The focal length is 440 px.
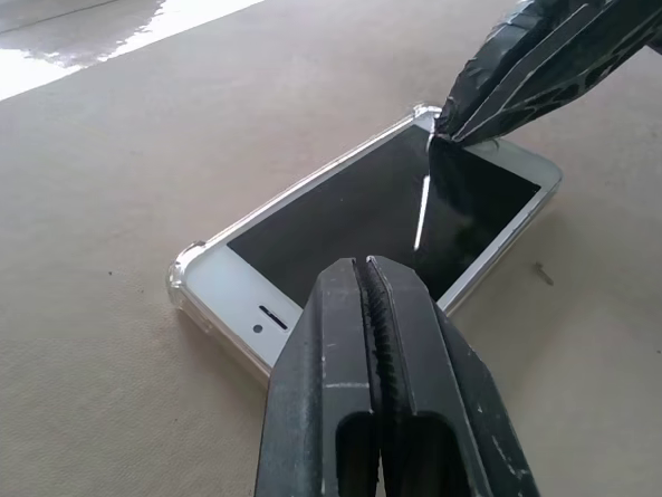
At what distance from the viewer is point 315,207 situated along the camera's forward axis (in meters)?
0.139

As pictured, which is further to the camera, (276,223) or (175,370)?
(276,223)

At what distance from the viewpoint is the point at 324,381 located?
60 mm

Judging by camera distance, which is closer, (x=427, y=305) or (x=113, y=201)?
(x=427, y=305)

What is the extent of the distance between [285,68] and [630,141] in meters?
0.156

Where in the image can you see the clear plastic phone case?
[176, 279]

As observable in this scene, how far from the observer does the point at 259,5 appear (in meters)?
0.233

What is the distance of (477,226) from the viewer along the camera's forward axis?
0.448 ft

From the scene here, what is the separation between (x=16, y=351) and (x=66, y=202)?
0.162 ft

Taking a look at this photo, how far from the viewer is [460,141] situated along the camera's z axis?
15.1 cm

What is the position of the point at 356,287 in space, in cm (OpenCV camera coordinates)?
(0.5, 0.7, 8.1)

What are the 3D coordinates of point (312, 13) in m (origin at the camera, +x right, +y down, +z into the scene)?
(-0.010, -0.127, 0.235)

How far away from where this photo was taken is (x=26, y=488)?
0.085m

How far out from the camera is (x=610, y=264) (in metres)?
0.147

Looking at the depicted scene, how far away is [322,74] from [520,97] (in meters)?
0.091

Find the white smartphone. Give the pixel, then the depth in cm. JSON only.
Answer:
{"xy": [377, 218], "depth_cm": 13.8}

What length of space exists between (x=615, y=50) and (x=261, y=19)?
16.5 cm

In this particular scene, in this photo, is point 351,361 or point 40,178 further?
point 40,178

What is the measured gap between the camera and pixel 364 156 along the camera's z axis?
159 millimetres
